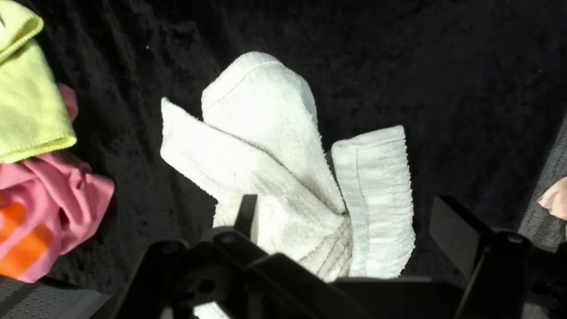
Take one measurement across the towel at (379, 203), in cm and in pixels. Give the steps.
Physical size: about 4.7 cm
Endpoints: (347, 208), (411, 199)
Size in pixels = sqrt((411 - 347)^2 + (208 - 199)^2) = 65 px
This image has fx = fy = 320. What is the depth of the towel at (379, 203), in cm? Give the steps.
Depth = focal length * physical size / size in pixels = 320 * 4.7 / 65 = 23.1 cm
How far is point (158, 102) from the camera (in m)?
0.28
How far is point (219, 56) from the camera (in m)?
0.26
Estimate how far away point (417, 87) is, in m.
0.24
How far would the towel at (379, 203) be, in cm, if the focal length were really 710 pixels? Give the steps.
Depth = focal length * physical size / size in pixels = 710 * 4.7 / 65 = 51.3 cm
